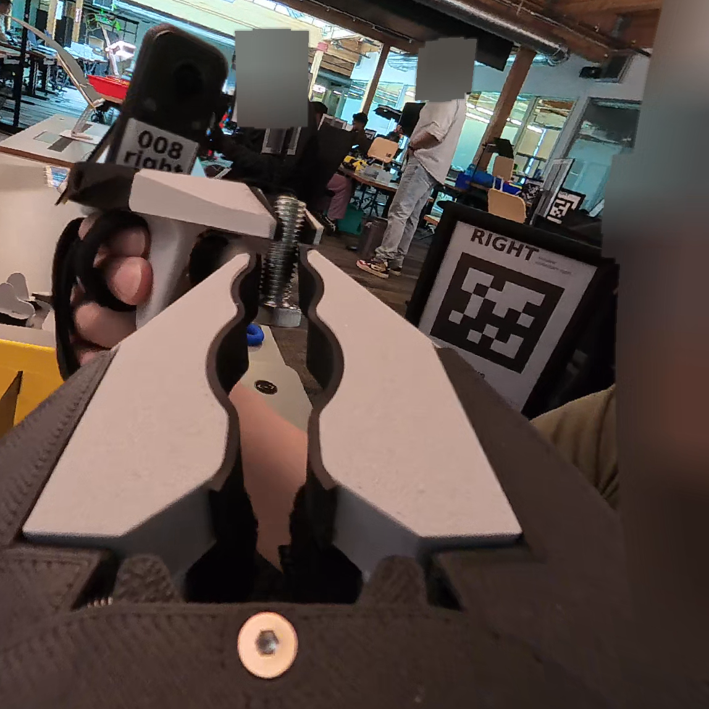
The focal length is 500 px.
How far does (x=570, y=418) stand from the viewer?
0.426 meters

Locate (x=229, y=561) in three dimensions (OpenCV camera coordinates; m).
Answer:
(-0.106, 0.169, 0.423)

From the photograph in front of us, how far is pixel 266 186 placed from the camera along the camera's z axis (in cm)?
194.1

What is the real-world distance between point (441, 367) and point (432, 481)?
0.084 feet

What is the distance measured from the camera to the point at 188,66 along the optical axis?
0.228 metres

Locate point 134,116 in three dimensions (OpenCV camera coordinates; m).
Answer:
(-0.112, -0.122, 0.229)

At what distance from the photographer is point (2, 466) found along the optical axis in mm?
69

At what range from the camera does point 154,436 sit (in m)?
0.076

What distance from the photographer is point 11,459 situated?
0.070 m

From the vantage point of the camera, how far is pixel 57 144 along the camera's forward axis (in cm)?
174.7

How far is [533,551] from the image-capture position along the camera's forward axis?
69 millimetres

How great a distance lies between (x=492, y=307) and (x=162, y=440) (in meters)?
0.773

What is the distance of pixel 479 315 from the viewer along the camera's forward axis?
0.819m

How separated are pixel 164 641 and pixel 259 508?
1.426ft

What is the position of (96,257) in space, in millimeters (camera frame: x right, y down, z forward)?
(-103, -39, 183)
